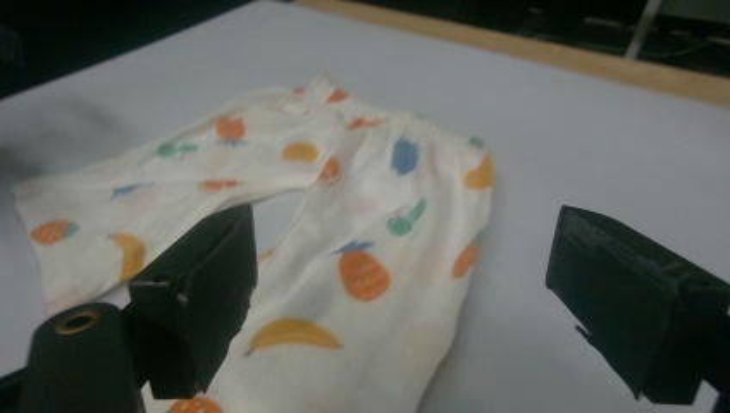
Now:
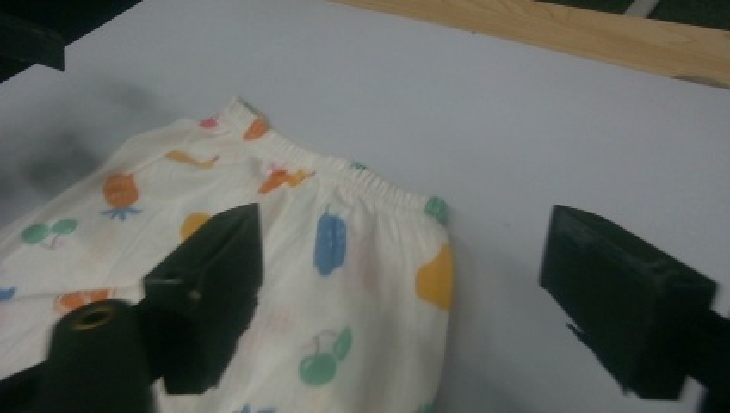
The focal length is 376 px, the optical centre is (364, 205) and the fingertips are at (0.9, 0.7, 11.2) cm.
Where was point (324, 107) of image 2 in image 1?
[385, 88]
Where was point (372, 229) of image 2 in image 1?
[432, 152]
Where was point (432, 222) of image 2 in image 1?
[474, 148]
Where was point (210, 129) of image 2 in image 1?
[300, 95]
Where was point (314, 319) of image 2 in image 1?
[394, 200]
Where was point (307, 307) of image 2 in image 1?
[388, 194]
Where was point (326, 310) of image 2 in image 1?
[403, 194]
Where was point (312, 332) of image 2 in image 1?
[393, 208]
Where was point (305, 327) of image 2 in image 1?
[387, 206]
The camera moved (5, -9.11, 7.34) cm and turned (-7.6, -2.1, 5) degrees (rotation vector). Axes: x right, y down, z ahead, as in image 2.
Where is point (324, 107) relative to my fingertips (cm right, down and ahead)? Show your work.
Match in image 1: (385, 88)
Lens distortion: small
Corrected for the turn = (385, 88) rotated by (7.6, 2.1, -5) degrees = (387, 28)
Disparity in y = 28 - 107 = -79 px
Pixels from centre = 28 - 205 = -177 px
Depth = (focal length · move down - pixels from centre · move ahead) / disparity = (376 · (-9.11) - (-177) · 7.34) / (-79) = (-3425.36 - (-1299.18)) / (-79) = -2126.18 / (-79) = 26.9 cm
Right of the camera = (x - centre x) · depth / focal length = (324 - 364) · 26.9 / 376 = -2.9 cm
Down from the camera = (y - centre y) · depth / focal length = (107 - 205) · 26.9 / 376 = -7.0 cm
From the fingertips = (right, down, depth) - fingertips = (-2.9, -7.0, 26.9) - (0.9, 0.7, 11.2) = (-3.8, -7.7, 15.7) cm
Between the fingers? no
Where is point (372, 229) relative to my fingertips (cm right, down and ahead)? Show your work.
Match in image 1: (432, 152)
Lens distortion: small
Corrected for the turn = (432, 152) rotated by (7.6, 2.1, -5) degrees = (441, 93)
Disparity in y = 93 - 229 = -136 px
Pixels from centre = 93 - 205 = -112 px
Depth = (focal length · move down - pixels from centre · move ahead) / disparity = (376 · (-9.11) - (-112) · 7.34) / (-136) = (-3425.36 - (-822.08)) / (-136) = -2603.28 / (-136) = 19.1 cm
Right of the camera = (x - centre x) · depth / focal length = (372 - 364) · 19.1 / 376 = 0.4 cm
Down from the camera = (y - centre y) · depth / focal length = (229 - 205) · 19.1 / 376 = 1.2 cm
From the fingertips = (right, down, depth) - fingertips = (0.4, 1.2, 19.1) - (0.9, 0.7, 11.2) = (-0.5, 0.5, 7.9) cm
Between the fingers? no
